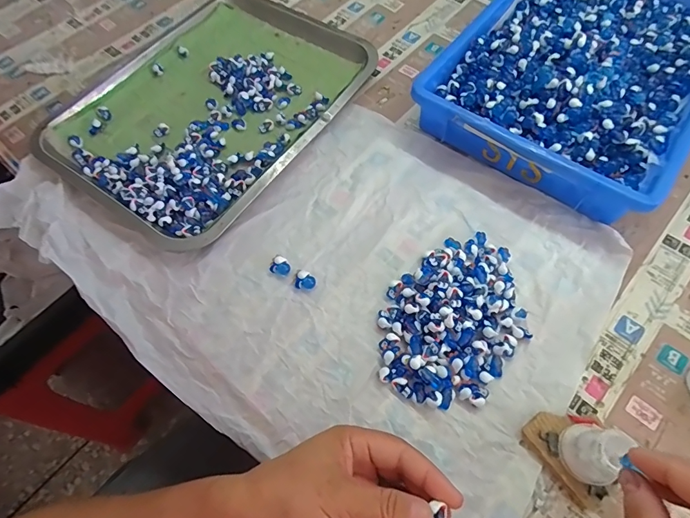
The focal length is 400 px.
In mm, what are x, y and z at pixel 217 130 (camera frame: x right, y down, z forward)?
(-146, -147, 449)

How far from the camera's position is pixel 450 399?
324mm

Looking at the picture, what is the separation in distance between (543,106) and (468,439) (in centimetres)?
31.7

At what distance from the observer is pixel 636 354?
0.344 meters

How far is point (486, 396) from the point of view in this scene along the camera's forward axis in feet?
1.061

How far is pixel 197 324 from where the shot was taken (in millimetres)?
357

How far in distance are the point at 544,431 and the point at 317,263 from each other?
22.8 centimetres

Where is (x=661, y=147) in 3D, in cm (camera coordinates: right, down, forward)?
(29.6, -10.4, 38.2)

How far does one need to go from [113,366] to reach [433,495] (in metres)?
1.045

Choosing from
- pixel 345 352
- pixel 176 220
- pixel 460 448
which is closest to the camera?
pixel 460 448

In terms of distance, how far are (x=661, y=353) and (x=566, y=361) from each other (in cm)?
8.1

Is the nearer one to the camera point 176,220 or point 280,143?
point 176,220

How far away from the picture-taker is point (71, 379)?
3.369 ft

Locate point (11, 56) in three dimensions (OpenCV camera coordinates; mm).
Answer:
(-477, -290, 549)

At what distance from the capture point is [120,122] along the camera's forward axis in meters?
0.457

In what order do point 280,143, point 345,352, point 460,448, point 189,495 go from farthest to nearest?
point 280,143, point 345,352, point 460,448, point 189,495

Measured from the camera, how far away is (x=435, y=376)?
323 millimetres

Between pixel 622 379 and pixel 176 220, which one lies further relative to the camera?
pixel 176 220

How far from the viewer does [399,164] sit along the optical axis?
0.433 meters

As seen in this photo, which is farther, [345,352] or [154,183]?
[154,183]

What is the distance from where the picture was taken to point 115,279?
1.236 ft

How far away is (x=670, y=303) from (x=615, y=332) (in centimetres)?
6.0

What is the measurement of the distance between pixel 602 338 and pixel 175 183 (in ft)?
1.379
